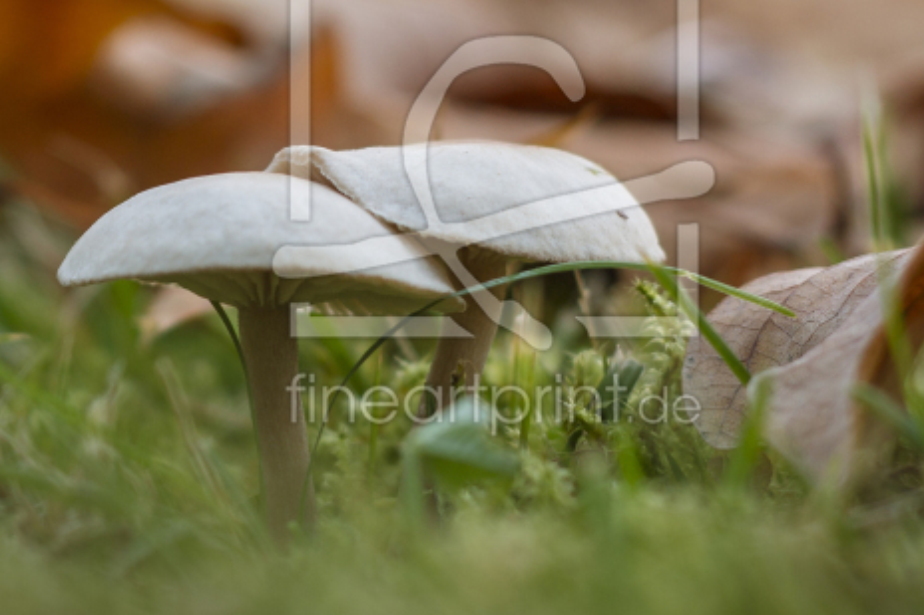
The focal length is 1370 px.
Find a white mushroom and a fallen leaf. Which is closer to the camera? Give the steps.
White mushroom: pixel (241, 277), depth ≈ 13.0 cm
Fallen leaf: pixel (118, 78), depth ≈ 24.9 cm
Comparison: 13.0 < 24.9
Closer: white mushroom
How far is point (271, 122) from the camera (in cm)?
23.6
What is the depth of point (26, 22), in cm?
25.2
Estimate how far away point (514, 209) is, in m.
0.13
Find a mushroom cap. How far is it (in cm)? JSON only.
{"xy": [494, 200], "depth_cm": 12.8}
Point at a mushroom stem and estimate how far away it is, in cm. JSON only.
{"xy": [277, 414], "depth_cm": 13.6}
